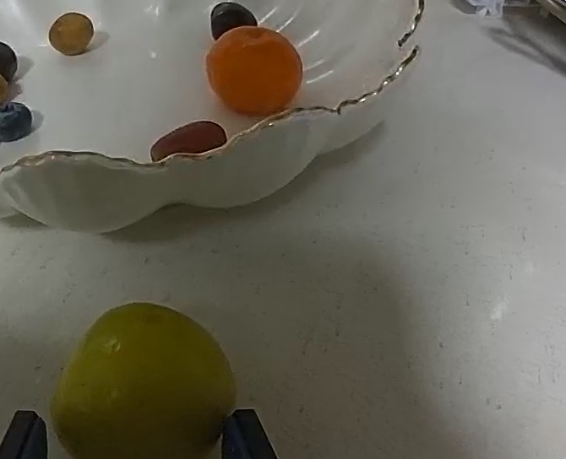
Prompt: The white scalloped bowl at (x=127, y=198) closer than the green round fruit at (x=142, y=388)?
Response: No.

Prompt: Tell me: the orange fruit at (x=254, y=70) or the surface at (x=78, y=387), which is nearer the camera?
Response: The surface at (x=78, y=387).

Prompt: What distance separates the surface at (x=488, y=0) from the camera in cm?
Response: 39.7 cm.

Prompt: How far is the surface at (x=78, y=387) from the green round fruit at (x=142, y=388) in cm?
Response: 1.6 cm.

